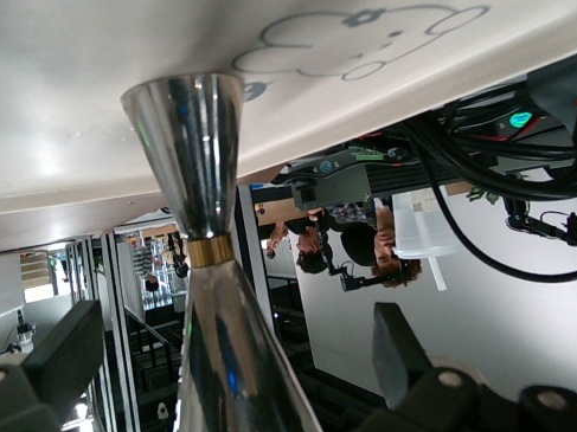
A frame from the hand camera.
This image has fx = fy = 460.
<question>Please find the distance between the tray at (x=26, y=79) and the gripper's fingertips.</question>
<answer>approx 10.7 cm</answer>
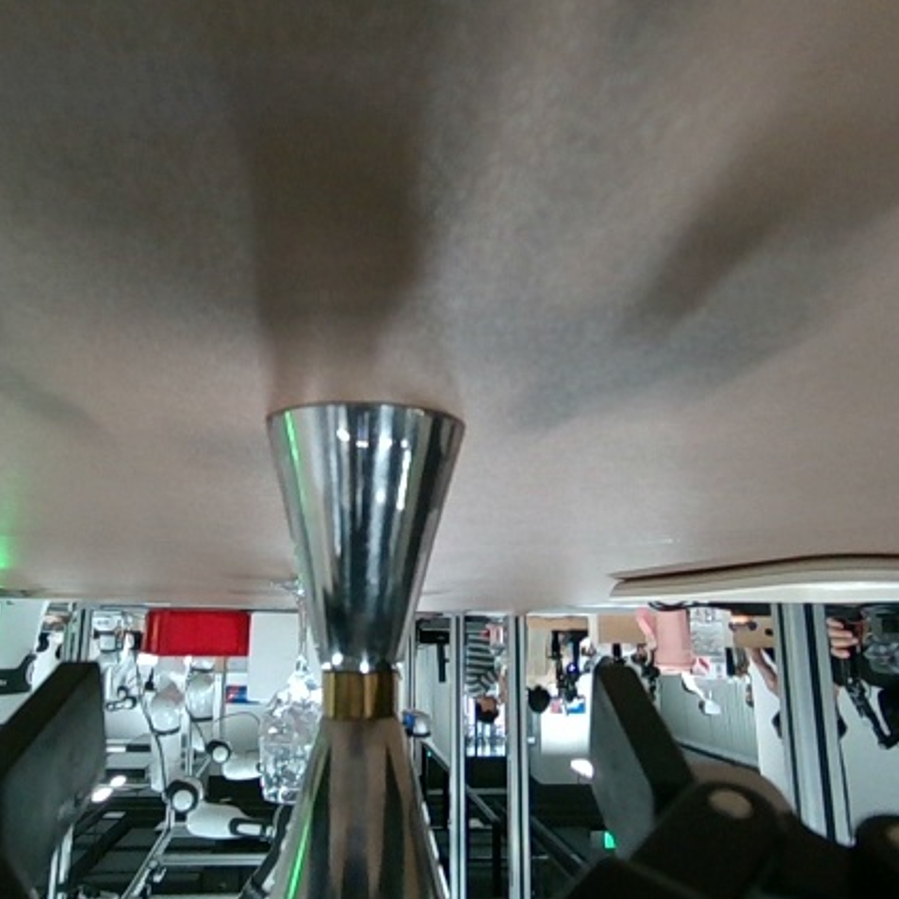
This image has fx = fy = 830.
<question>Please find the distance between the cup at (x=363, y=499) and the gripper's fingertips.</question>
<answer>approx 4.5 cm</answer>
